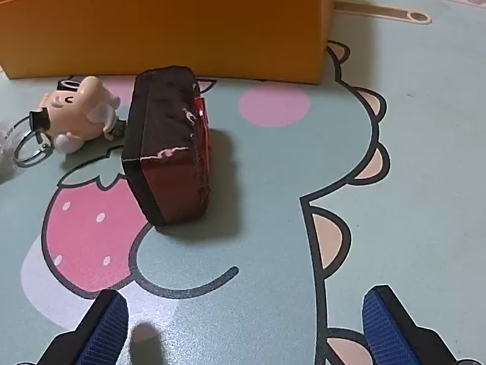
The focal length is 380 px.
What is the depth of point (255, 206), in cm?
15.1
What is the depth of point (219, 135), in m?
0.179
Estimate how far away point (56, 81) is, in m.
0.234
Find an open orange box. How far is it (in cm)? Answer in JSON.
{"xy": [171, 19], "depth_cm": 18.0}
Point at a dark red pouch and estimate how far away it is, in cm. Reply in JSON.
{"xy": [171, 159], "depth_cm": 12.3}
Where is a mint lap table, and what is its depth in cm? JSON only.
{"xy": [462, 143], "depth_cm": 15.9}
